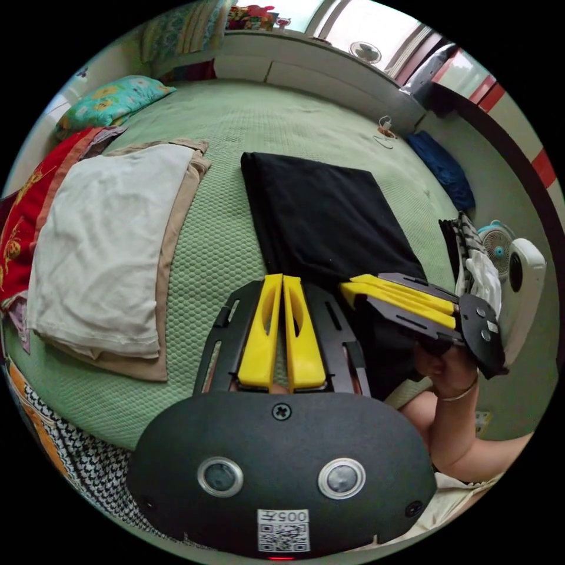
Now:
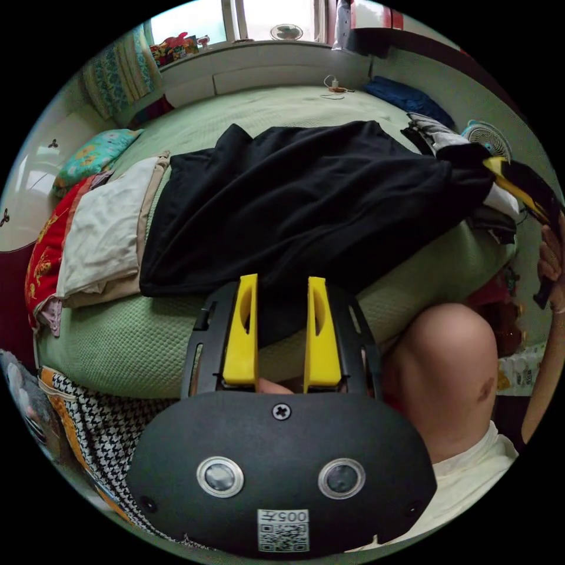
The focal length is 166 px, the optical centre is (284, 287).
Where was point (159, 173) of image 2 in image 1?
[192, 182]
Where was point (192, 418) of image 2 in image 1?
on the gripper
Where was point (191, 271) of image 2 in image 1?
hidden
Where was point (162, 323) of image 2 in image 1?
hidden
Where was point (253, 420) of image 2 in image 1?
on the gripper
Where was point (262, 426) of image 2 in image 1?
on the gripper
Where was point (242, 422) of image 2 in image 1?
on the gripper
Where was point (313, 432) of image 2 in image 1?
on the gripper
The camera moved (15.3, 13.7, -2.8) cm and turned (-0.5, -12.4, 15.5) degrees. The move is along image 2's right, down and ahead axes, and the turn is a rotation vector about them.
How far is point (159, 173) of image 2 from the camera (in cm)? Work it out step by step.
In image 1: (192, 182)
Lens distortion: too large to triangulate
Depth ≈ 25.8 cm
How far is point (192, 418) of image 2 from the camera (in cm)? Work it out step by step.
In image 1: it moves with the camera, so can't triangulate
Depth ≈ 4.1 cm
